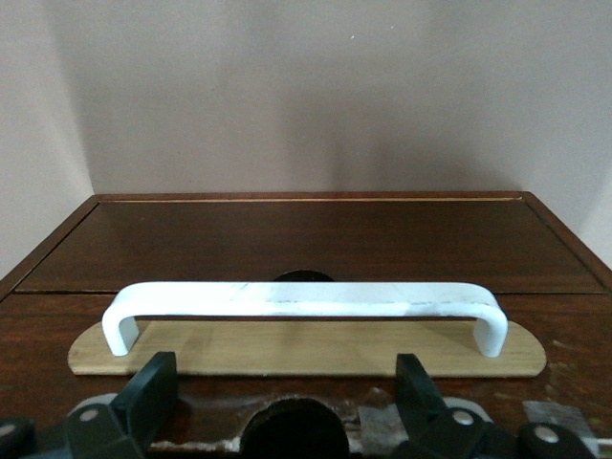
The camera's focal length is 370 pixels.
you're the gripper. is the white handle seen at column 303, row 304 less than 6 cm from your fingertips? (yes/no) yes
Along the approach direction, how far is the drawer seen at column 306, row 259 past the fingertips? 6.1 cm
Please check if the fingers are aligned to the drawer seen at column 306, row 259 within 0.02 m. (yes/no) no
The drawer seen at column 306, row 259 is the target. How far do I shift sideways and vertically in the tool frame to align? right: 0.9 cm, then up: 4.2 cm
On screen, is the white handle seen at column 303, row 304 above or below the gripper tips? above
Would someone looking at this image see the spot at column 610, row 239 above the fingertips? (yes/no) yes
